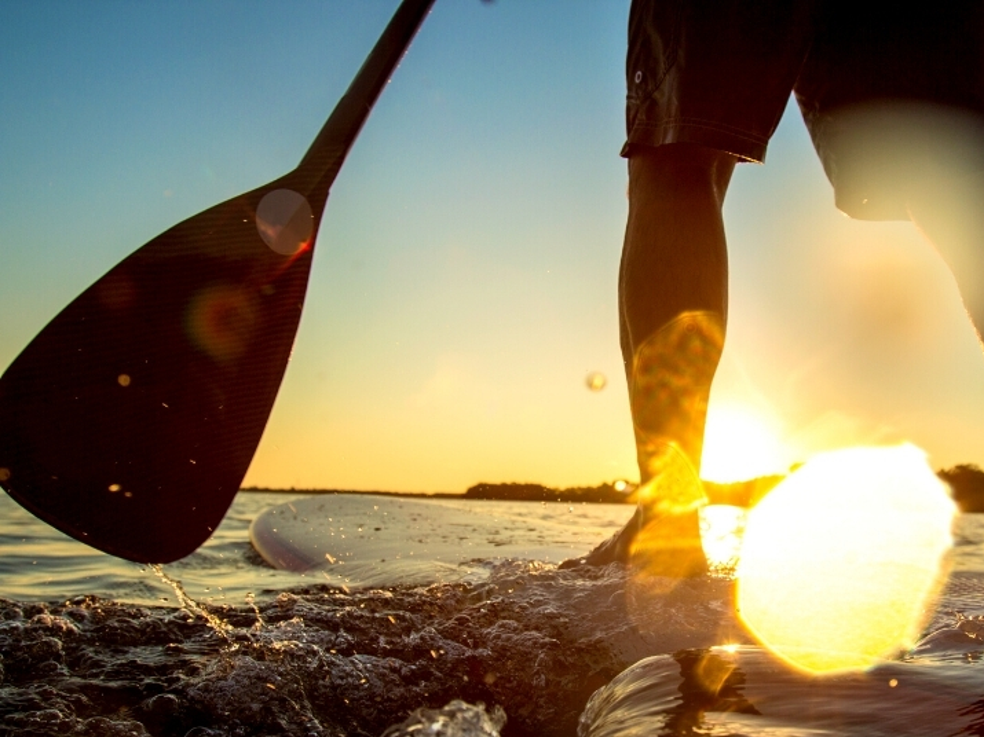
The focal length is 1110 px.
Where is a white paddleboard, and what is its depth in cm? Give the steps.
Position in the image: (423, 535)
Edges: (249, 538), (624, 521)
Apparent size = sqrt((624 - 249)^2 + (538 - 521)^2) = 375 px
Real size ≈ 65.0 cm
Depth = focal length * real size / apparent size = 1110 * 65.0 / 375 = 192.4 cm
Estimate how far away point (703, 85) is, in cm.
108.1
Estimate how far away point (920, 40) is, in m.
1.172
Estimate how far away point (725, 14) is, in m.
1.073
